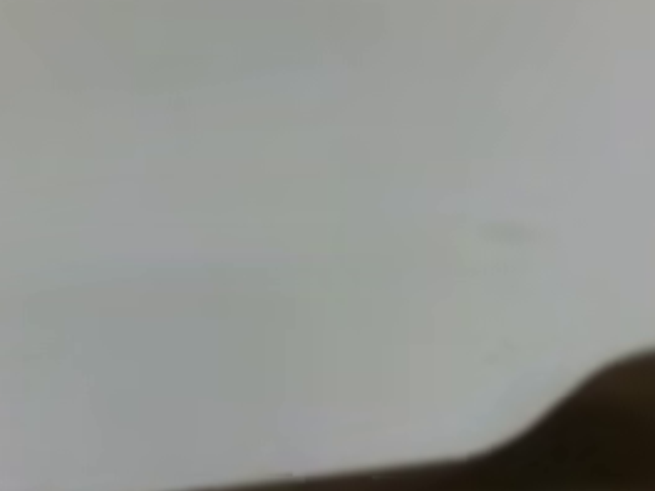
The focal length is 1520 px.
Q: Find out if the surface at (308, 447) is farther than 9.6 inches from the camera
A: yes
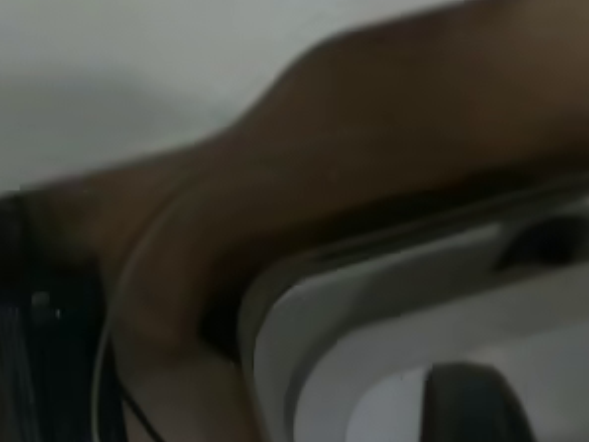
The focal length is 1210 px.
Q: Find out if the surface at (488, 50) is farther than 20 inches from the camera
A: yes
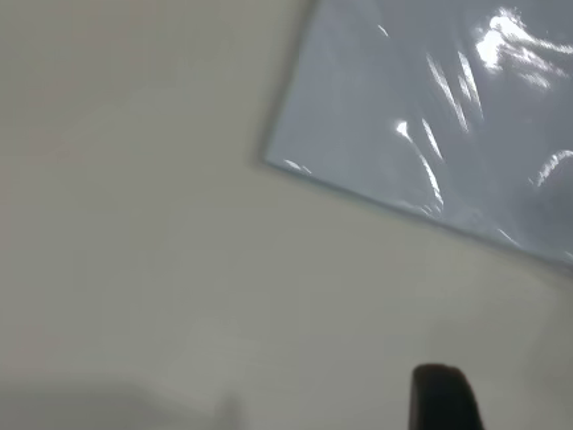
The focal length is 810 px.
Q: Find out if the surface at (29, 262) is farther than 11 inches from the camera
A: yes
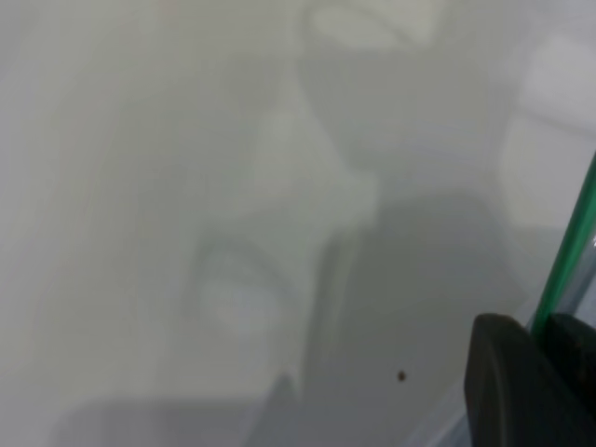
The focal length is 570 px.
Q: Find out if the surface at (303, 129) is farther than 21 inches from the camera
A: no
